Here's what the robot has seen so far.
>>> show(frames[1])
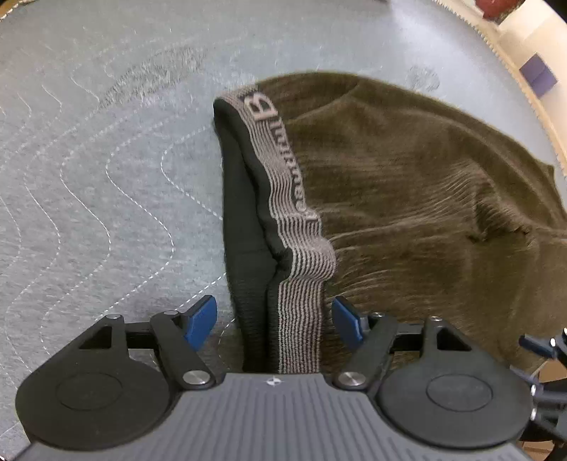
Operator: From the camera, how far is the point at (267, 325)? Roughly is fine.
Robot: 173 mm
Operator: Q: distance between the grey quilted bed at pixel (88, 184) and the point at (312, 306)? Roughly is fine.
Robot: 210 mm
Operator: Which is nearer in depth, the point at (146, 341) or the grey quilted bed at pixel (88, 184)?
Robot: the point at (146, 341)
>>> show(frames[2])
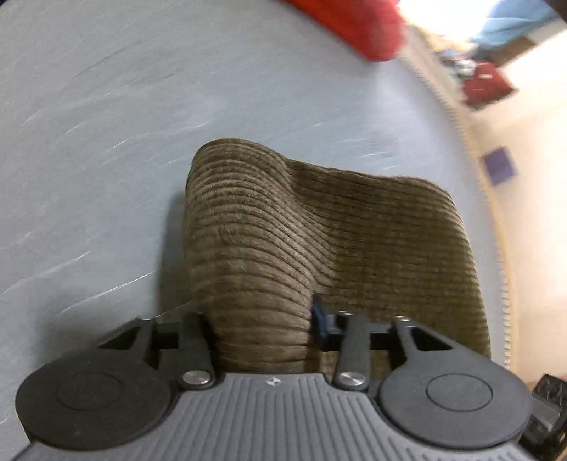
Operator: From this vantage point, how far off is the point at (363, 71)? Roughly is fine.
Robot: 593 mm
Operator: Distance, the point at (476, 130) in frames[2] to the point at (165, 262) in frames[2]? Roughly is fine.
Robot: 2049 mm
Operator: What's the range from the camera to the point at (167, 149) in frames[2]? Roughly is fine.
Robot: 234 mm
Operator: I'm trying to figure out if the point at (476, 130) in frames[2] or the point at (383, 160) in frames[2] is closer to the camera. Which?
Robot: the point at (383, 160) in frames[2]
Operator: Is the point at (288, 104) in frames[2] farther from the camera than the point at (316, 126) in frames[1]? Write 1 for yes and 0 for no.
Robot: 1
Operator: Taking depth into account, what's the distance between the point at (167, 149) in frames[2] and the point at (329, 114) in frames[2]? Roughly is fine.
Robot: 289 mm
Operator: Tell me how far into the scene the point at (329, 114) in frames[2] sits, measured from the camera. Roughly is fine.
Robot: 411 mm
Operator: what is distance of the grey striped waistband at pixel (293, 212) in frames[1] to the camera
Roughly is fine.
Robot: 186 mm
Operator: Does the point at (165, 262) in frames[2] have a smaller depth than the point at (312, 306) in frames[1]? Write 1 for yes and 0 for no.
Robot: 0
